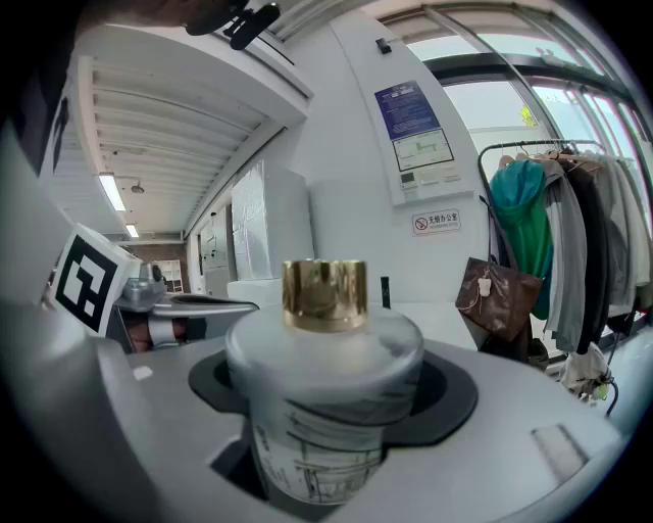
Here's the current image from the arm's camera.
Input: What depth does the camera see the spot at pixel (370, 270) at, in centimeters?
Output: Approximately 88.2 centimeters.
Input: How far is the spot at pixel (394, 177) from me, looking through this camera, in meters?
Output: The camera is 0.732 meters from the spot at pixel (394, 177).
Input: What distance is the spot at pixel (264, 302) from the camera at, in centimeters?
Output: Around 65.6 centimeters.
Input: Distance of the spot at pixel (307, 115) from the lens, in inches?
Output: Looks like 41.8 inches.
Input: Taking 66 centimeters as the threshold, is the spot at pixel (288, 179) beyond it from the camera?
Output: yep
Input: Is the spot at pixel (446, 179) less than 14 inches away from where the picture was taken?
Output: nope
